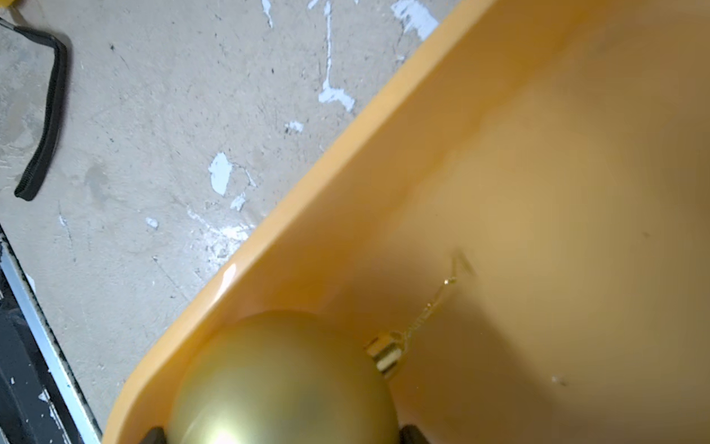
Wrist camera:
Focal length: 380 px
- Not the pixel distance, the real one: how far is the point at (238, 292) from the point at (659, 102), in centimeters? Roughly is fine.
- 13 centimeters
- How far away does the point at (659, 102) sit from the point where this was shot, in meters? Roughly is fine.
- 0.13 meters
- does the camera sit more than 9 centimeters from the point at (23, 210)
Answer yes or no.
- yes
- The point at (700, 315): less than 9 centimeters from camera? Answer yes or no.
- no
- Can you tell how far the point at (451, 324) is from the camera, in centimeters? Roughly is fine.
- 14 centimeters
